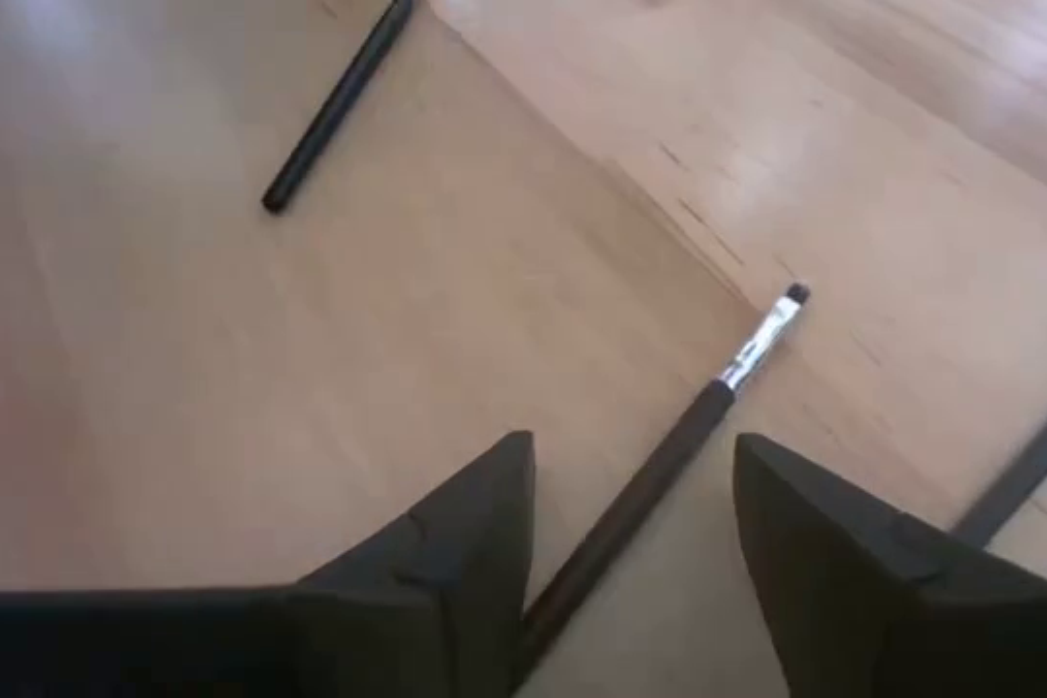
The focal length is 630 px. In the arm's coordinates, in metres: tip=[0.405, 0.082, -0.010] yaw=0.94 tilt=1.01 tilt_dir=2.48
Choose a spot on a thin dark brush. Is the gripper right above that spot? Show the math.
Thin dark brush: at (712, 419)
Where the gripper would land: (636, 471)
Error right in the image ≈ 0.016 m
Error up in the image ≈ 0.012 m
Image right, in the arm's axes = (cos(yaw), sin(yaw)) = (cos(0.94), sin(0.94)) = (0.590, 0.808)
Image up, in the arm's axes = (-sin(yaw), cos(yaw)) = (-0.808, 0.590)
Move = error right × image right + error up × image up = 0.016 × (0.590, 0.808) + 0.012 × (-0.808, 0.590) = (0.000, 0.020) m
Goal = tip + move = (0.405, 0.082) + (0.000, 0.020) = (0.405, 0.102) m
Length of the move = √(0.000² + 0.020²) = 0.02000 m
Lined up (within 0.02 m)? 0.02000 ≥ 0.02, so no
